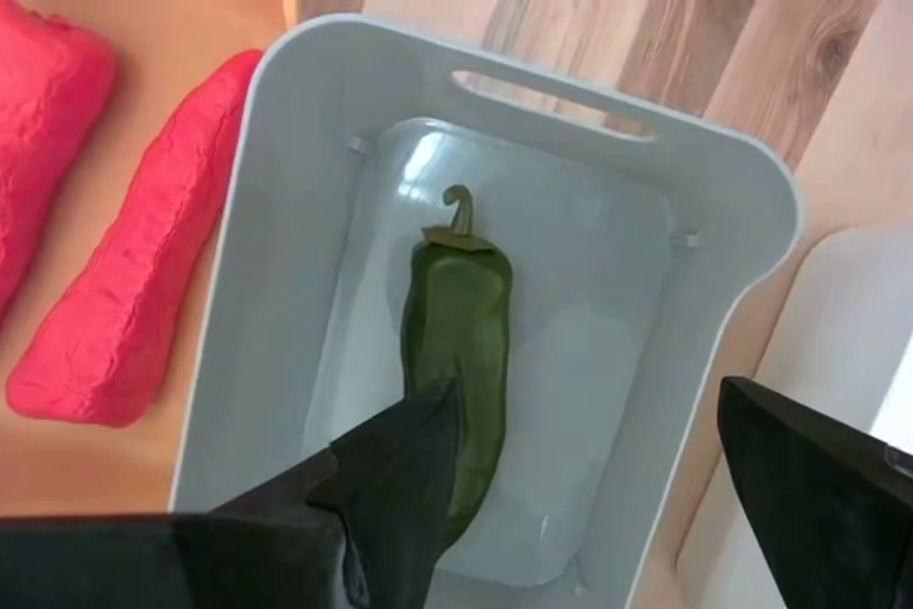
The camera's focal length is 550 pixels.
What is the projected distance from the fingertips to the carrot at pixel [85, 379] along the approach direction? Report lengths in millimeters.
64
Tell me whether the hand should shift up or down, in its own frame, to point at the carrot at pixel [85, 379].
down
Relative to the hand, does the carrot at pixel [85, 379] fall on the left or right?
left
